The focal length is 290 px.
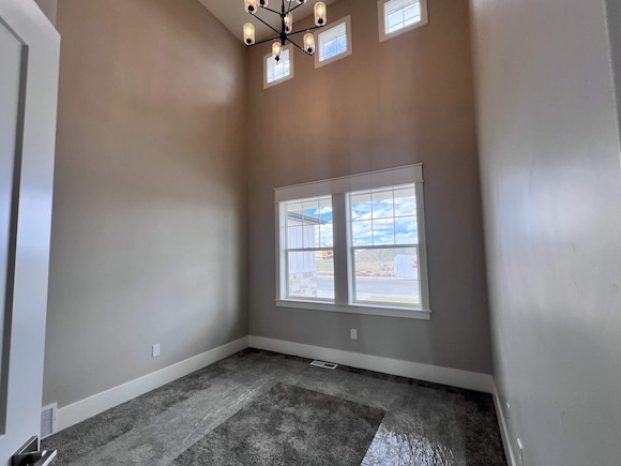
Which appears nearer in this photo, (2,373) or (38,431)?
(2,373)

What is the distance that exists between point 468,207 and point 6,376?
11.3ft

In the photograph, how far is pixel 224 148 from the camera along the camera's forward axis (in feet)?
13.7

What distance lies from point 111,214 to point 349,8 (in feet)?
12.7

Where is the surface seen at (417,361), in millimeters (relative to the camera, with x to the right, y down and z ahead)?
(1172, 1422, 3255)

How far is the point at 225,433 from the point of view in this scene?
7.37ft

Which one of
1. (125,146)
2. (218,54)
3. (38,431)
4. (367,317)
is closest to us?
(38,431)

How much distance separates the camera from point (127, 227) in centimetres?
292

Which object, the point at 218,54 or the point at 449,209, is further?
the point at 218,54

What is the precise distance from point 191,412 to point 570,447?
8.84ft

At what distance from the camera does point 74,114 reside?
8.36 ft

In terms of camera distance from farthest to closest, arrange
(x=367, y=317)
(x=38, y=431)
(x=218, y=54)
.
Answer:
(x=218, y=54), (x=367, y=317), (x=38, y=431)

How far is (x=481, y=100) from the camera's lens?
8.16ft

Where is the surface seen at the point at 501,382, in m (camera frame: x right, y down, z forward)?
(1.42, 1.12, 2.22)

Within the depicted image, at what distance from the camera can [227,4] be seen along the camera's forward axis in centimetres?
399

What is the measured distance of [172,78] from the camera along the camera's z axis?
351 cm

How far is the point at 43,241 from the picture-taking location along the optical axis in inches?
35.0

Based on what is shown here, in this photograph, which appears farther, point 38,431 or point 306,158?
point 306,158

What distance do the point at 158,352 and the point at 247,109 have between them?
12.0ft

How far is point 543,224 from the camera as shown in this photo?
95 cm

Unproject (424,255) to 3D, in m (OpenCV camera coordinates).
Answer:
(1.27, 0.25, 3.32)

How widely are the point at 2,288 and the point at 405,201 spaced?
3402 mm

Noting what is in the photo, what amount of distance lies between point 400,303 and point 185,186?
9.68 ft
